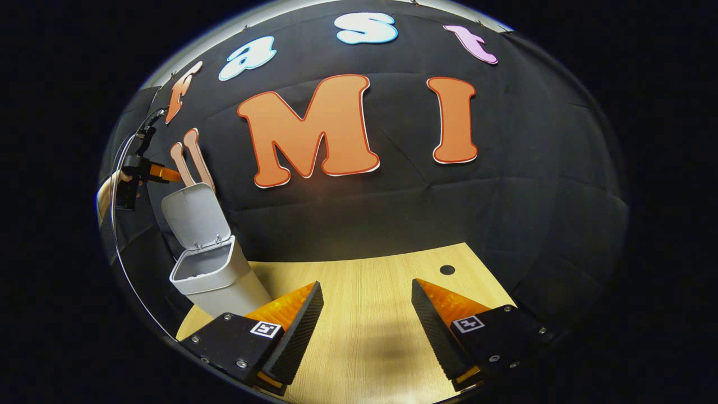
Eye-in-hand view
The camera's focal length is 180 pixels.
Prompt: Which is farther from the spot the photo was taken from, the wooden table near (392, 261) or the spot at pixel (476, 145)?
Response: wooden table near (392, 261)

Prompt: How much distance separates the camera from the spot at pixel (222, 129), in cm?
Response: 41.3

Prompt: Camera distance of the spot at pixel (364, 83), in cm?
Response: 37.2

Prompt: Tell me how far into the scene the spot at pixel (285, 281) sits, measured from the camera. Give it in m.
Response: 0.589

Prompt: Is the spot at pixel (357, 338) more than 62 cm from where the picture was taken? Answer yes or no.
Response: No.

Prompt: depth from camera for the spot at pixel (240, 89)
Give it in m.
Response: 0.353

